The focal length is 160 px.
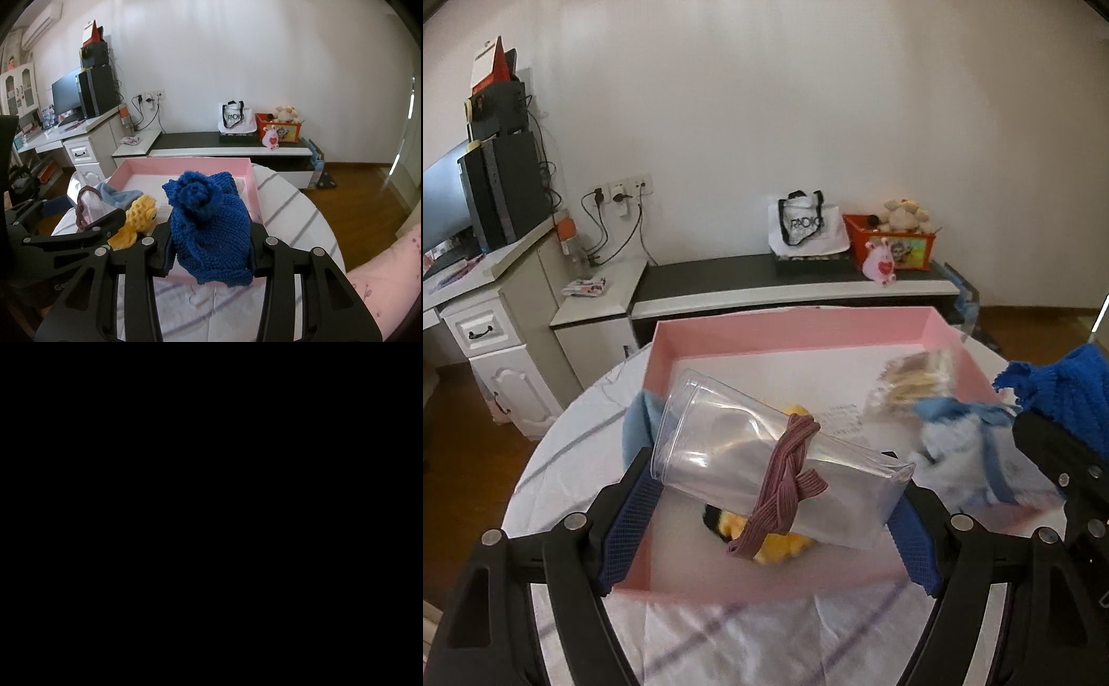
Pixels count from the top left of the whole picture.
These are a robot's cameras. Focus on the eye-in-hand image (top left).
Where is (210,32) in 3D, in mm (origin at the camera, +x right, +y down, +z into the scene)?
(18, -1062, 917)

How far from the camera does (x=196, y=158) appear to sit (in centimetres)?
35.4

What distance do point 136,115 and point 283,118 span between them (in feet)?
4.211

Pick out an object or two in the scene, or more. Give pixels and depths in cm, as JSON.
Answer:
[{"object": "striped white cloth", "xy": [297, 210], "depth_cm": 27.4}, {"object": "light blue cloth", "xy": [116, 196], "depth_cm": 26.9}, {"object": "yellow crocheted toy", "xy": [139, 218], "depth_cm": 22.2}, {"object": "blue knitted hat", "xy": [210, 226], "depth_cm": 8.4}]

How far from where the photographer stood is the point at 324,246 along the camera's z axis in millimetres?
205

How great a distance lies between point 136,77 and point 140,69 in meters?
0.077

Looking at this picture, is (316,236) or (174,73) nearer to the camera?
(316,236)

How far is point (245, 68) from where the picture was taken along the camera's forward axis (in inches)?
42.70

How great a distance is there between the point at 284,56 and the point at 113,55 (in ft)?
4.859

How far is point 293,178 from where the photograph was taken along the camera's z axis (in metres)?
1.181

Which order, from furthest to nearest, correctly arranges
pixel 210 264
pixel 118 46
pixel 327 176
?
pixel 327 176 → pixel 118 46 → pixel 210 264

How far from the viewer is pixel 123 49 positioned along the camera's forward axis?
0.978 metres

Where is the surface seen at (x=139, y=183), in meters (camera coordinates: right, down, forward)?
(-0.165, 0.029, 0.362)

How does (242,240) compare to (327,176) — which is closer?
(242,240)

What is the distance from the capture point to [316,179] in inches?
49.08

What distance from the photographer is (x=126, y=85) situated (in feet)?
3.890

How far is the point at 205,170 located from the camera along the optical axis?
36.7cm

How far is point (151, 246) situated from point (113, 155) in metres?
1.307
